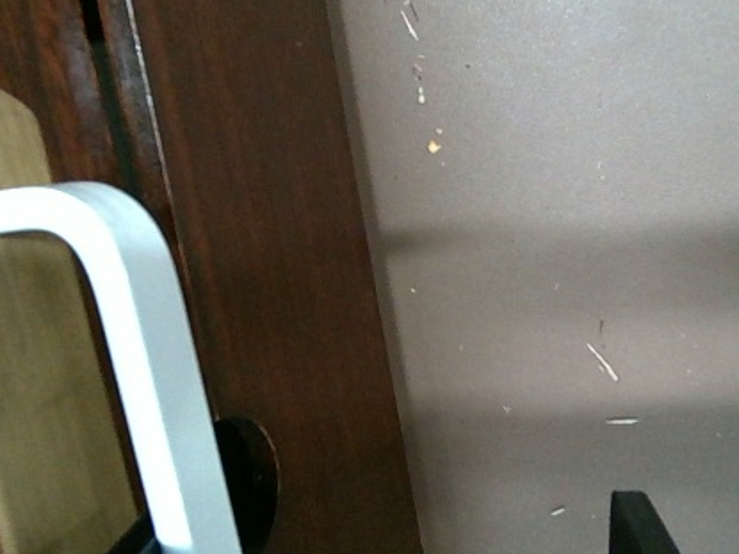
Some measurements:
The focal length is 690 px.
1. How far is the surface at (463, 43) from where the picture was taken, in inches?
9in
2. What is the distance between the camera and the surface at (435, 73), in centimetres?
25cm
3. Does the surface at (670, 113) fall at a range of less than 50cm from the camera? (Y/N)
Y
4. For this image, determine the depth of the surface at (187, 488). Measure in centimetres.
13cm
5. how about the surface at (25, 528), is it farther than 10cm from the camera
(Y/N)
Y
